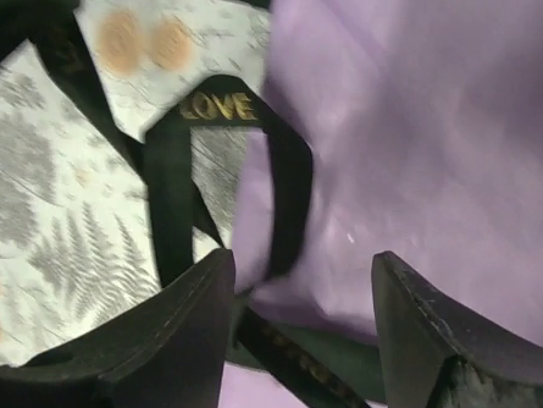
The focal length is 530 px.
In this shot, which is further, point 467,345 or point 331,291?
point 331,291

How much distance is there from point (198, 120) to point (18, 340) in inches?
12.30

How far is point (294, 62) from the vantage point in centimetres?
19.6

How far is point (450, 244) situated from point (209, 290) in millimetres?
106

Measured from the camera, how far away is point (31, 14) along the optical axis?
0.776 ft

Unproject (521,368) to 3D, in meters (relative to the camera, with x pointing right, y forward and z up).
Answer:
(0.032, 0.066, -0.021)

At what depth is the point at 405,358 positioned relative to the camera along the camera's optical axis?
3.82 inches

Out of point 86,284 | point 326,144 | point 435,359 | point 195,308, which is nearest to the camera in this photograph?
point 435,359

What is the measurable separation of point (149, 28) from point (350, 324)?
8.04 inches

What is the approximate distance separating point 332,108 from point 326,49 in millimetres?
21

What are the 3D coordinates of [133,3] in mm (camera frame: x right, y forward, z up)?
(-80, 312, 118)

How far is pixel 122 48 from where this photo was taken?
32.3 cm

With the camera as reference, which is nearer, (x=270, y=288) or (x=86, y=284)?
(x=270, y=288)

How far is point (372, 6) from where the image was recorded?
6.76 inches

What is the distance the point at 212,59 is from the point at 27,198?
0.200 meters

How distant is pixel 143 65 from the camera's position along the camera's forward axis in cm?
31.7

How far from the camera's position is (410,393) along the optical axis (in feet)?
0.302

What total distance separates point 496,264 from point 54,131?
305 millimetres

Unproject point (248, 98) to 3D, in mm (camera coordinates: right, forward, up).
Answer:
(-9, 210, 42)

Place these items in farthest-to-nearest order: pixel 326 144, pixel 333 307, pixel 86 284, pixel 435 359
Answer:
pixel 86 284, pixel 333 307, pixel 326 144, pixel 435 359

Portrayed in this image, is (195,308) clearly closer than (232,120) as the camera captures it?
Yes

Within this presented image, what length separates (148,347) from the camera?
81 mm

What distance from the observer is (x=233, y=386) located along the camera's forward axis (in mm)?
235
